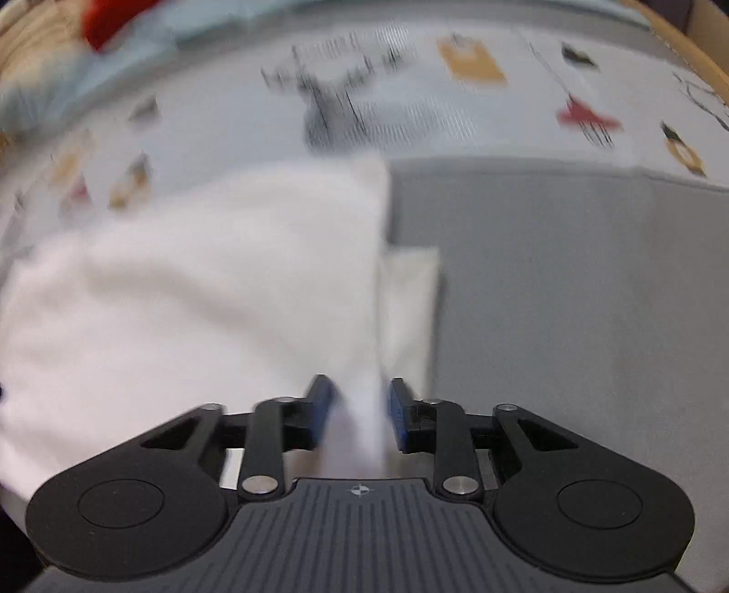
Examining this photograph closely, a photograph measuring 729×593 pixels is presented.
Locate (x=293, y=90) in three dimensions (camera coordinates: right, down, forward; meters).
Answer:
(-0.072, -0.229, 0.305)

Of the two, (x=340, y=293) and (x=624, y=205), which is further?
(x=624, y=205)

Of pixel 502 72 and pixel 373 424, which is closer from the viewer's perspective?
pixel 373 424

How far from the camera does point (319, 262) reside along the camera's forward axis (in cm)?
19.2

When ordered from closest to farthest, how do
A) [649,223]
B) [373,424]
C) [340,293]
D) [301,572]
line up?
[301,572]
[373,424]
[340,293]
[649,223]

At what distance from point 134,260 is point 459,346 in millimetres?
224

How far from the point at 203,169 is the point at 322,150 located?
0.378 ft

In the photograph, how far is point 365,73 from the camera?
300 millimetres

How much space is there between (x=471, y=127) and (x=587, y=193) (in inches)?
4.30

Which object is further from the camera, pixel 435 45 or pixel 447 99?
pixel 435 45

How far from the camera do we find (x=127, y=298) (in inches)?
7.98

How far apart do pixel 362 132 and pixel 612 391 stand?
26.3 cm

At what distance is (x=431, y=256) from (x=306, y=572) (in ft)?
0.553

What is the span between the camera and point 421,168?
234 mm

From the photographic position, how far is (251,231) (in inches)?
8.17

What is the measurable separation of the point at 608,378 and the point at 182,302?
0.263 meters

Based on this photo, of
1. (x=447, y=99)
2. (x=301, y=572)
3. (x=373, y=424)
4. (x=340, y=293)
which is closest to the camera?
(x=301, y=572)

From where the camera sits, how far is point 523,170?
22.2cm

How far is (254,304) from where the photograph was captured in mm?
186

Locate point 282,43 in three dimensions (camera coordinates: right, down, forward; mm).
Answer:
(-113, -375, 371)

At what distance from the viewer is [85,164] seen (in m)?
0.347

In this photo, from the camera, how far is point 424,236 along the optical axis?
211 mm

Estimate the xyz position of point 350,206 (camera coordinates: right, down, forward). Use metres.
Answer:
(-0.007, -0.062, 0.206)
